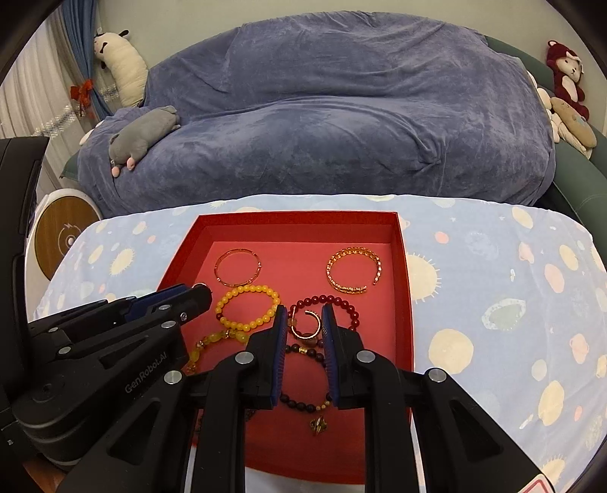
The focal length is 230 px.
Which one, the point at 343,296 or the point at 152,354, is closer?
the point at 152,354

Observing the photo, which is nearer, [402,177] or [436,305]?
[436,305]

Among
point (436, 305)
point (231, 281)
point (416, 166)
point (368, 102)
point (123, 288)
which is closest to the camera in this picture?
point (436, 305)

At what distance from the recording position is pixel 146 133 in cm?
79.7

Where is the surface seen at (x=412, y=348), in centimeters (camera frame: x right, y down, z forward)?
(7.4, 6.4, 14.0)

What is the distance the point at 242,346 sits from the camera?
21.0 cm

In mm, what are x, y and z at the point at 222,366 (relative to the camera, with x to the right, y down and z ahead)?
(-29, 39, 72)

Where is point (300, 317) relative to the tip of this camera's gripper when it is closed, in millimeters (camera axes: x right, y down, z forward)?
(-5, 24, 94)

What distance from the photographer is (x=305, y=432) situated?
15.2cm

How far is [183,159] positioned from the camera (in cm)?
74.3

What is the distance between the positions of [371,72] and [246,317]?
3.471 ft

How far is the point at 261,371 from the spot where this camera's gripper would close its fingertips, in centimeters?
5.7

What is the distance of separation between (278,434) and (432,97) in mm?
1136

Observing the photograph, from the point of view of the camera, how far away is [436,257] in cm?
24.2

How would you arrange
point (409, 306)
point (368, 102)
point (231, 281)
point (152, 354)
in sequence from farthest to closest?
point (368, 102) → point (231, 281) → point (409, 306) → point (152, 354)

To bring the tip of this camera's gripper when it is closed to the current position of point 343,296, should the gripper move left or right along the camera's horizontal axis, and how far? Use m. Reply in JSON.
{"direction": "right", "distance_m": 0.038}

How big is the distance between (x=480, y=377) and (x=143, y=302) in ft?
0.913

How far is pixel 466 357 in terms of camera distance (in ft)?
0.542

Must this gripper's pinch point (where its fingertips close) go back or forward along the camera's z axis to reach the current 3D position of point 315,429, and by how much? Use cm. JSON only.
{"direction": "forward", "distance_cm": 2.3}

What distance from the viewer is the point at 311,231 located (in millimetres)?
270

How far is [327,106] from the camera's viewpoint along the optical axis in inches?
28.91

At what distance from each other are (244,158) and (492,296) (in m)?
0.744

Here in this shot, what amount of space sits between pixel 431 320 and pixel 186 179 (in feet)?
2.849

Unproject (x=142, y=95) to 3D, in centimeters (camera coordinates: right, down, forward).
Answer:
(-109.5, -108.4, 102.1)

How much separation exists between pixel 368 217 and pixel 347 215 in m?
0.022

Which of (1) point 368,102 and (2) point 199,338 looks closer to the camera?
(2) point 199,338

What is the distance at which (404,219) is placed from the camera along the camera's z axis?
0.288 m
